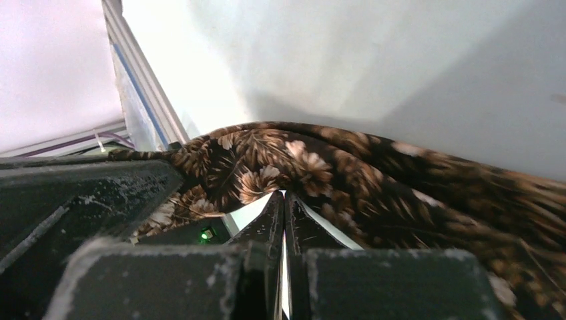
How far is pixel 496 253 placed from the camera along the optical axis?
6.6cm

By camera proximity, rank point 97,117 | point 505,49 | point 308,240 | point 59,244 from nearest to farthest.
1. point 505,49
2. point 308,240
3. point 59,244
4. point 97,117

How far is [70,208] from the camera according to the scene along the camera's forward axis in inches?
4.00

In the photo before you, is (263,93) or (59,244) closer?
(59,244)

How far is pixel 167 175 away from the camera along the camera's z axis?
11.6 centimetres

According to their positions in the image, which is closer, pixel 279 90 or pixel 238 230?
pixel 238 230

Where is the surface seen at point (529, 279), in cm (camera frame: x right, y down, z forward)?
(5.3, 2.6, 6.2)

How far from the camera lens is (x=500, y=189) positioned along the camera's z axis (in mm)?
65

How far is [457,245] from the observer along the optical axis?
72 mm

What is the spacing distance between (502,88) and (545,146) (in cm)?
1.5

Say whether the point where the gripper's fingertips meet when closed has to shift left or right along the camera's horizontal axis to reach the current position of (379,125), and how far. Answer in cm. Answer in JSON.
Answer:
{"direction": "right", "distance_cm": 3.1}

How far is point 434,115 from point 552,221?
34mm

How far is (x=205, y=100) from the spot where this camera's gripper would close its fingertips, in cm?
9.6

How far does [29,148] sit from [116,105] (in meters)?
0.153

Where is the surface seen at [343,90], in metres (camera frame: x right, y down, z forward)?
(0.020, -0.024, 0.099)

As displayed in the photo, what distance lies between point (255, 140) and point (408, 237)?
74mm

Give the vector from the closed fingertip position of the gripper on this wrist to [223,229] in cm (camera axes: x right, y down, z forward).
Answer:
(-5.7, 4.7, 11.8)

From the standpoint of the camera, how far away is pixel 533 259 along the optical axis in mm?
61

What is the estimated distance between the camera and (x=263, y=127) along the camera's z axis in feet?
0.428

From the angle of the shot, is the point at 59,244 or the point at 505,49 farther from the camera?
the point at 59,244

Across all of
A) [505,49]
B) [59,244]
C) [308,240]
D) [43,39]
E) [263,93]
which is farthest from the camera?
[43,39]

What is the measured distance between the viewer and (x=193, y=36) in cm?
17.8

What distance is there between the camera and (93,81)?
445 mm

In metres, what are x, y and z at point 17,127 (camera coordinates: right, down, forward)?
(-0.415, -0.051, 0.439)

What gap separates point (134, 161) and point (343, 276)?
106 mm

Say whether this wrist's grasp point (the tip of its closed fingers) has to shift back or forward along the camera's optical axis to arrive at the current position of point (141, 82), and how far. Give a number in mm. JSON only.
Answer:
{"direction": "forward", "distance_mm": 179}

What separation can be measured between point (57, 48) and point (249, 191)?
0.402 m
